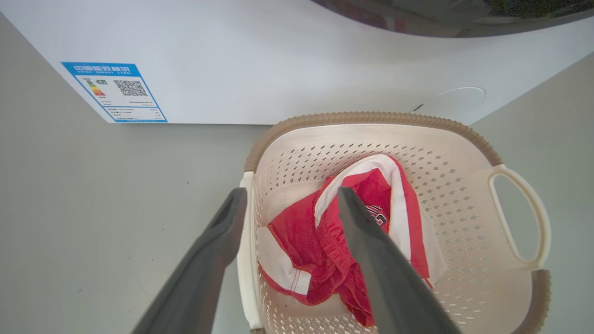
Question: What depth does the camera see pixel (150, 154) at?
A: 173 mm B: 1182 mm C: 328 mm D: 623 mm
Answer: C: 328 mm

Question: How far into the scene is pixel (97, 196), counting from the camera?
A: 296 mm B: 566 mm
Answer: A: 296 mm

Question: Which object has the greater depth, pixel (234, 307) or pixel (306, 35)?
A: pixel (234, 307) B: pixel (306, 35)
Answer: A: pixel (234, 307)

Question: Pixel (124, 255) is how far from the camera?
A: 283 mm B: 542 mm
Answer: A: 283 mm

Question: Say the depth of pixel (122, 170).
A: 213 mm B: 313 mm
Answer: B: 313 mm

